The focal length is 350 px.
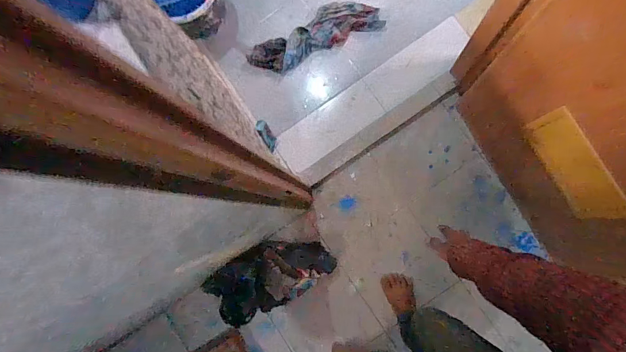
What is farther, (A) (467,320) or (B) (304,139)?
(B) (304,139)

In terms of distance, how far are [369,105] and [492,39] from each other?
1.512 ft

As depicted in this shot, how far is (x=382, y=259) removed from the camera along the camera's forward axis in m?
1.122

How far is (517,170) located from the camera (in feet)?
3.417

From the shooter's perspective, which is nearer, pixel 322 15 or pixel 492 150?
pixel 492 150

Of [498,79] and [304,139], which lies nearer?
[498,79]

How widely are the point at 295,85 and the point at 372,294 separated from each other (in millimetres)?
787

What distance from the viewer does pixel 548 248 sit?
3.277ft

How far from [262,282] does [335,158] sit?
48.3 cm

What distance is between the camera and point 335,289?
44.79 inches

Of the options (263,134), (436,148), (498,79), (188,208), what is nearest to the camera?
(498,79)

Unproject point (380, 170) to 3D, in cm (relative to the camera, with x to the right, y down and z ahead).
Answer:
(23.3, -1.9, 116.5)

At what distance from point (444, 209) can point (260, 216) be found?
1.990 ft

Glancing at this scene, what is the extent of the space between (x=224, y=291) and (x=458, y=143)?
0.903 metres

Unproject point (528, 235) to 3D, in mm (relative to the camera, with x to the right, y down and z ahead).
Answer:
(674, 187, 1035)

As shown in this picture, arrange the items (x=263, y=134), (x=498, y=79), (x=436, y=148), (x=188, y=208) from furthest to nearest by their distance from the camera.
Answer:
(x=263, y=134) > (x=436, y=148) > (x=188, y=208) > (x=498, y=79)

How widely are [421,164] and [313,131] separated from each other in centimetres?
40.4

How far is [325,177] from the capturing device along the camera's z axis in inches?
46.29

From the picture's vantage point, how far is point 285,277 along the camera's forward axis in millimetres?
1157

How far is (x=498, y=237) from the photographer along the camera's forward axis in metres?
1.061

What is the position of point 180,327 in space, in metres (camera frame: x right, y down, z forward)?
(-0.425, 0.490, 1.123)

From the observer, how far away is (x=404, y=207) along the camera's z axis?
1.132 m

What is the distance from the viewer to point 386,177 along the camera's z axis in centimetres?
116.0
